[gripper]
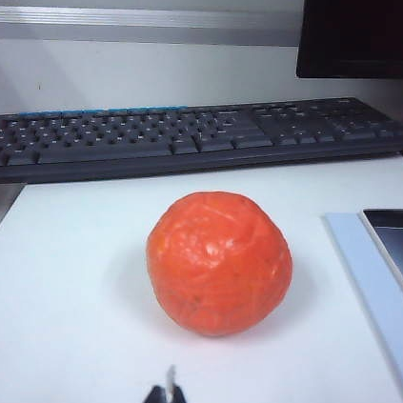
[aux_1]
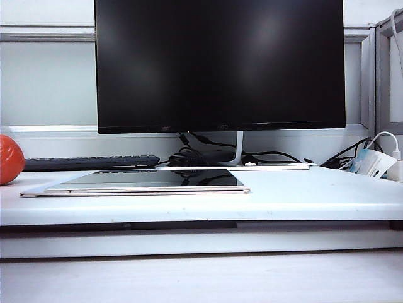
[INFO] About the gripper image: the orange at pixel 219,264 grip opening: 70 mm
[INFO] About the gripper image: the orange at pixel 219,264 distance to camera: 196 mm
